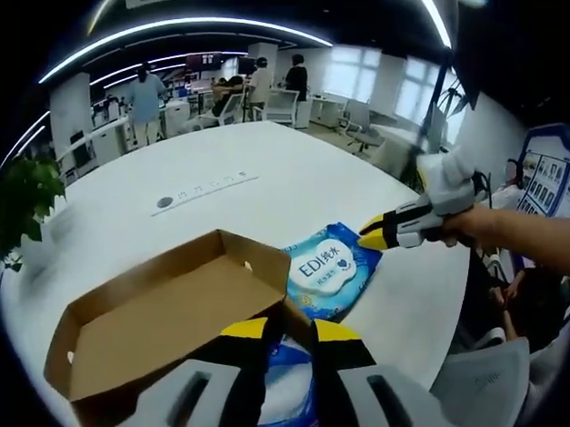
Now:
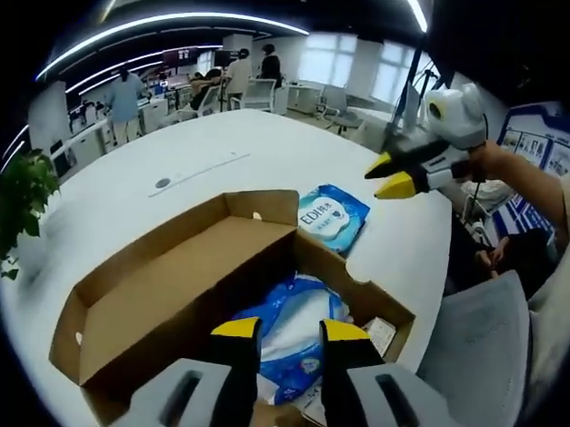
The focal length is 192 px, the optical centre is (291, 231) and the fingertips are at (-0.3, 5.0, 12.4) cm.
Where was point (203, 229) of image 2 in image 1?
[196, 266]
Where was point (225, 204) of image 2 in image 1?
[220, 241]
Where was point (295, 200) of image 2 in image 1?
[284, 263]
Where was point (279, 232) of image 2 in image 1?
[264, 298]
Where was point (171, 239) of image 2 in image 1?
[162, 274]
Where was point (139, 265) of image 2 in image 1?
[132, 296]
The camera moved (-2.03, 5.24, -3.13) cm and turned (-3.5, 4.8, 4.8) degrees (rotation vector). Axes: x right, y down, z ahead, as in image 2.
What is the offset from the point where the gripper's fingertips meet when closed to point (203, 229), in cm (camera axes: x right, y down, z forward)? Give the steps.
In image 1: (196, 266)
Lens distortion: too large to triangulate
Estimated depth ≈ 27.1 cm
Right of the camera ≈ -13.5 cm
Down from the camera ≈ -0.4 cm
From the fingertips = (right, down, depth) − fingertips = (-13.5, -0.4, 27.1) − (-0.3, 5.0, 12.4) = (-13.2, -5.4, 14.7) cm
Between the fingers? no
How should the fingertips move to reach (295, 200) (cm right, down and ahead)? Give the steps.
In image 1: (284, 263)
Lens distortion: small
With the camera's turn undone = (284, 263) rotated by (3.5, -4.8, -4.8) degrees = (270, 252)
Disparity in y = 252 − 200 = 52 px
Pixels from centre = 252 − 231 = 21 px
Depth = (focal length × move down − pixels from centre × move ahead) / disparity = (192 × 5.24 − 21 × (-3.13)) / 52 = (1006.08 − (-65.73)) / 52 = 1071.81 / 52 = 20.6 cm
Right of the camera = (x − centre x) × depth / focal length = (295 − 291) × 20.6 / 192 = 0.4 cm
Down from the camera = (y − centre y) × depth / focal length = (200 − 231) × 20.6 / 192 = -3.3 cm
From the fingertips = (right, down, depth) − fingertips = (0.4, -3.3, 20.6) − (-0.3, 5.0, 12.4) = (0.7, -8.3, 8.2) cm
Between the fingers? no
